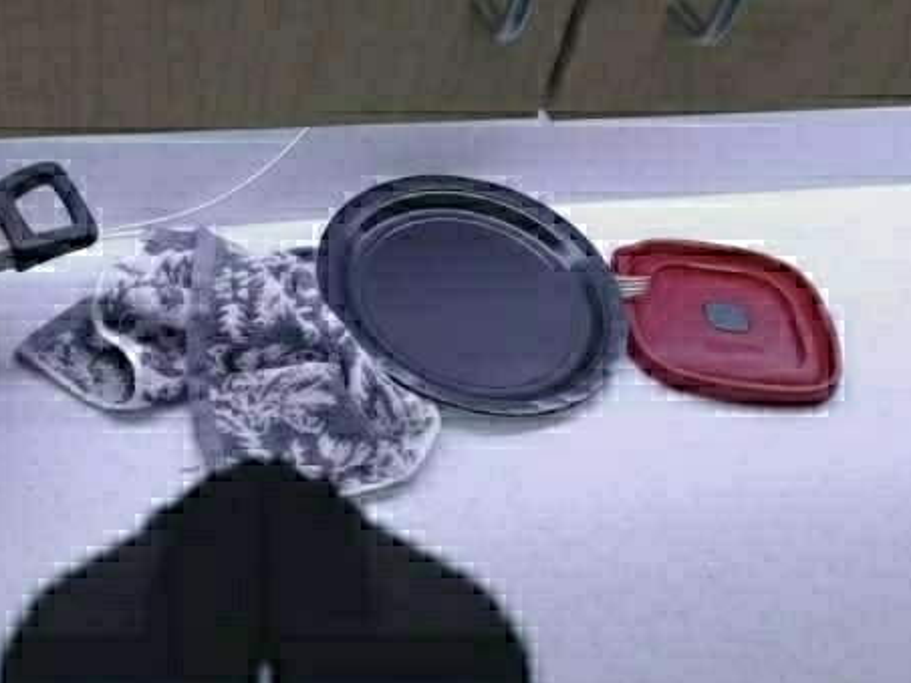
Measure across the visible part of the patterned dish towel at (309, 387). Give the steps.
Physical span ≈ 22.2 cm
Opposite edges: (106, 274), (425, 452)
Span in the image = sqrt((425 - 106)^2 + (452 - 274)^2) = 365 px
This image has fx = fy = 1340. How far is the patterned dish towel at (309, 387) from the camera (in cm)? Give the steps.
Depth = focal length * physical span / span in the image = 1340 * 22.2 / 365 = 81.5 cm
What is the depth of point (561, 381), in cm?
87.3
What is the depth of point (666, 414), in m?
0.87
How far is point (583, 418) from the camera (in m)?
0.86
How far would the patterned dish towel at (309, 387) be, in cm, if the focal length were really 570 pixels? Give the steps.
Depth = focal length * physical span / span in the image = 570 * 22.2 / 365 = 34.7 cm
